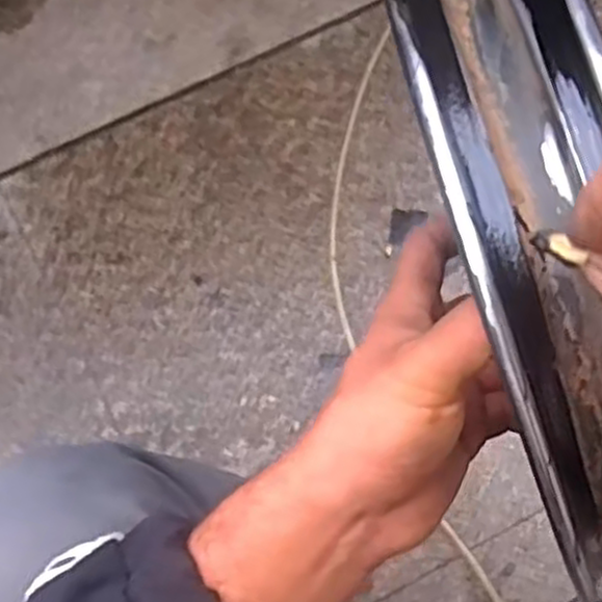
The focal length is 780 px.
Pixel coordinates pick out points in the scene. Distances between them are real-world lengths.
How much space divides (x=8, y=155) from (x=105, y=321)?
25.7cm

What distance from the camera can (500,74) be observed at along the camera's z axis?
234 millimetres

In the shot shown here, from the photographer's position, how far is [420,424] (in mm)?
277

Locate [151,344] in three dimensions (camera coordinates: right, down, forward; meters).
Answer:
(-0.170, 0.059, 1.003)

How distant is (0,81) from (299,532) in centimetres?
101.4

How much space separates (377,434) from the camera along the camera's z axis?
0.28 metres

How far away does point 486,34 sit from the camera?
24.5 centimetres

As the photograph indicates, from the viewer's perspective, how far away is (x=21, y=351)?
3.393 ft

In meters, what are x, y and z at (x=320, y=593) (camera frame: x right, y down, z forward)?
(0.007, 0.117, 0.305)

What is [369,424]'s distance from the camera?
0.927ft

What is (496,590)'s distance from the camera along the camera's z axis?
82.9 cm

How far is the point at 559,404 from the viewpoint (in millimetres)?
209

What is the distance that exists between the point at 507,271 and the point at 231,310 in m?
0.80

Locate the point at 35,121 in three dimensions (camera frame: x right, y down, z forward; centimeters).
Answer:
(-31.8, -21.3, 114.2)

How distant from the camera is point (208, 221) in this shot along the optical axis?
3.448 ft

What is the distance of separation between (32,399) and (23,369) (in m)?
0.04

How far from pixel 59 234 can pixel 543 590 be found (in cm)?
72.7
